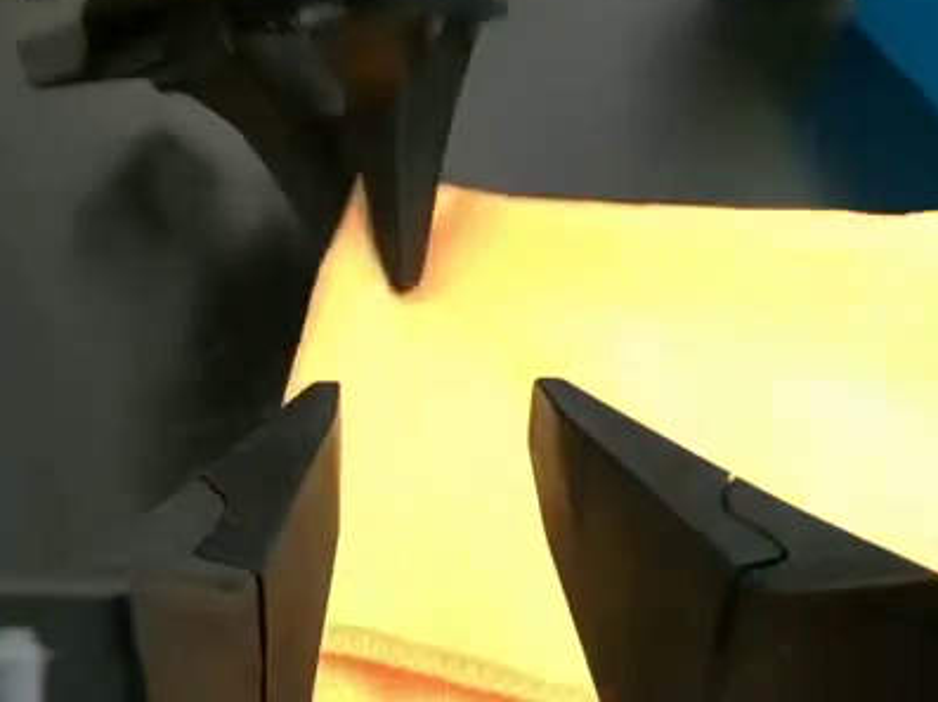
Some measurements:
How far forward until the jaws are level with the cloth at x=735, y=346 in m?
Answer:
Approx. 0.086 m.
How far left or right of the fingertips is the cloth at x=735, y=346 in m?
Answer:
Maybe 0.088 m right.
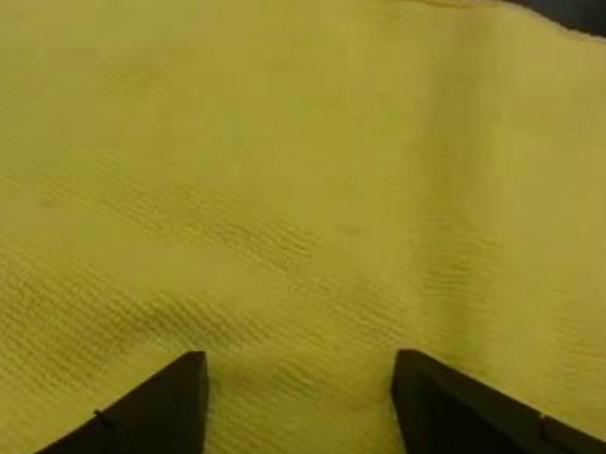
How far forward until the jaws are level with the flat yellow microfiber towel at x=265, y=203 in m?
Answer:
Approx. 0.034 m.
How far left or right of the fingertips is the flat yellow microfiber towel at x=265, y=203 in m?
Answer:
Maybe 0.007 m left.
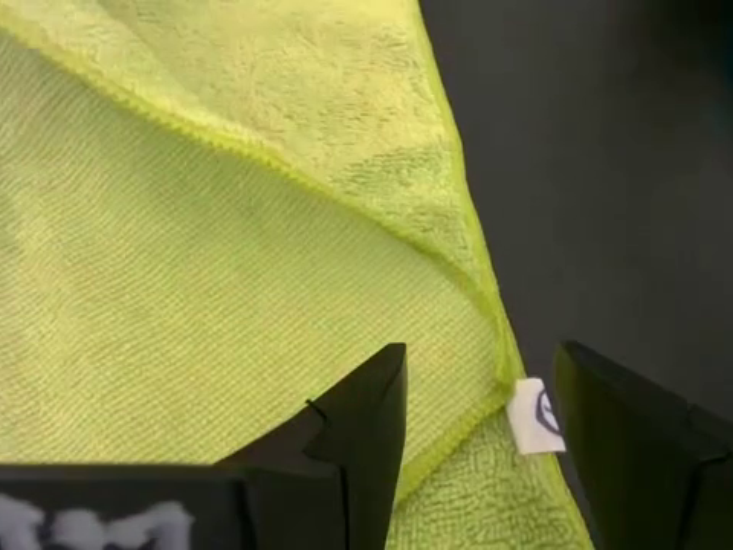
How far forward until the jaws are level with the white tag in m?
Answer:
Approx. 0.019 m.
How far left or right of the fingertips is the white tag in m?
Answer:
Maybe 0.017 m right.
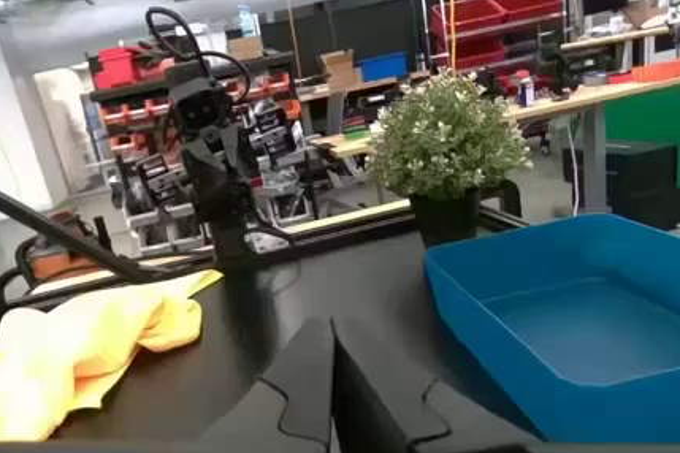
How far forward until the jaws are level with the tray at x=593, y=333 in m?
Answer:
Approx. 0.274 m.
How far left or right of the fingertips is the tray in m?
Answer:
Maybe 0.248 m right.
